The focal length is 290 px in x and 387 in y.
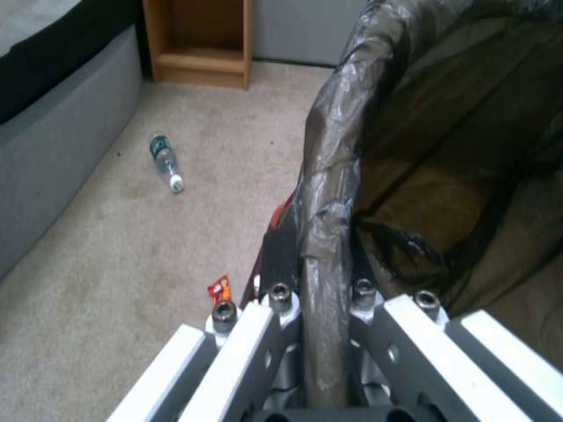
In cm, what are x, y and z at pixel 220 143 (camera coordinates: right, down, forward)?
(-19.0, -17.6, 94.2)

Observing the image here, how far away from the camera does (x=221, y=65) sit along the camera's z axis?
1.193 meters

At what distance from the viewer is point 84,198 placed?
730mm

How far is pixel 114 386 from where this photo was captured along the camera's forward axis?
47.3 centimetres

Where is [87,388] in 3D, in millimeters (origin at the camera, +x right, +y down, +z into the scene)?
(-313, 212, 469)

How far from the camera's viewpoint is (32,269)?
592 millimetres

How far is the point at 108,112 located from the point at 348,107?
0.912 meters

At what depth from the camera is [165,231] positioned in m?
0.687

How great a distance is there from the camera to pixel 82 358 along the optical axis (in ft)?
1.630

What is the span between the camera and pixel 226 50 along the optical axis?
1.310 meters

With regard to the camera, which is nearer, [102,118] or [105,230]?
[105,230]

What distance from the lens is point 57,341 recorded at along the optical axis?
50.9 centimetres

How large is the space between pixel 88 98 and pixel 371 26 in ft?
2.742

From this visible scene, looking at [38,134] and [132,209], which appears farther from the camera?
[132,209]

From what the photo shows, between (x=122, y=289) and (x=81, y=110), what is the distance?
394mm

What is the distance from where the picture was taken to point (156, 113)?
1017mm

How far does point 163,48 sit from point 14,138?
761 mm

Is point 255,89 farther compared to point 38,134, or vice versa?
point 255,89

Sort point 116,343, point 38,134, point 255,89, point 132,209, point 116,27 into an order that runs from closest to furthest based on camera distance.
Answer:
1. point 116,343
2. point 38,134
3. point 132,209
4. point 116,27
5. point 255,89

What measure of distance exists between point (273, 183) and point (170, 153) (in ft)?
0.973

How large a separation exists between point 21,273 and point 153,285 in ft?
0.872

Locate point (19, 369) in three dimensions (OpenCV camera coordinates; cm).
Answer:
(-42.9, 19.1, 47.6)

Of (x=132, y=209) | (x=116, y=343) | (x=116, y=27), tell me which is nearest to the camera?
(x=116, y=343)
